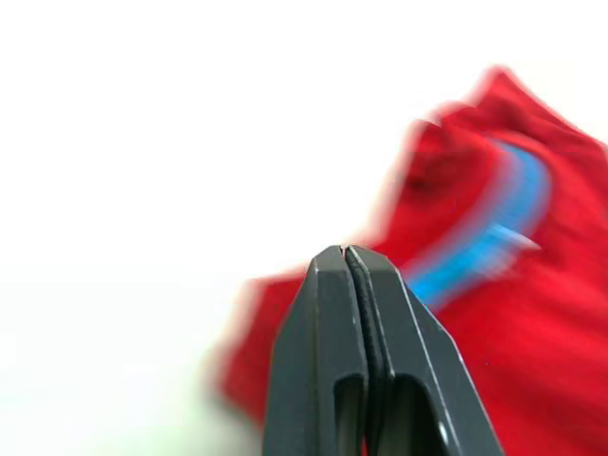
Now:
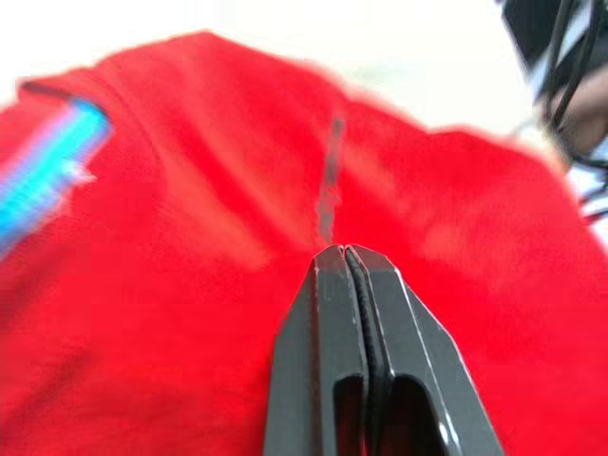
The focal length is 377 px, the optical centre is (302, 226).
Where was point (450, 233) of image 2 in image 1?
out of view
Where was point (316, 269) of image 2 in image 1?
on the gripper
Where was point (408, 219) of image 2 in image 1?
out of view
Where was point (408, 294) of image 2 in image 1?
on the gripper
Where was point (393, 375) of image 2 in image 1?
on the gripper
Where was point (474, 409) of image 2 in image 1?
on the gripper
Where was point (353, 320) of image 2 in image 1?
on the gripper
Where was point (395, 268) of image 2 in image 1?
on the gripper
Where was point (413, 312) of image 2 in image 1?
on the gripper
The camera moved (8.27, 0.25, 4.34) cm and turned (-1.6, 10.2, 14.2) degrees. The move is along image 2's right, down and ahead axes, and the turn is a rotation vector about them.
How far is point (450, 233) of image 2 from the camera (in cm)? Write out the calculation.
Match in image 1: out of view, so can't triangulate
Depth by eye ≈ 12.0 cm
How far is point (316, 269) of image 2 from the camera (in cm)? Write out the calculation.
Match in image 1: it moves with the camera, so can't triangulate
Depth by eye ≈ 7.6 cm
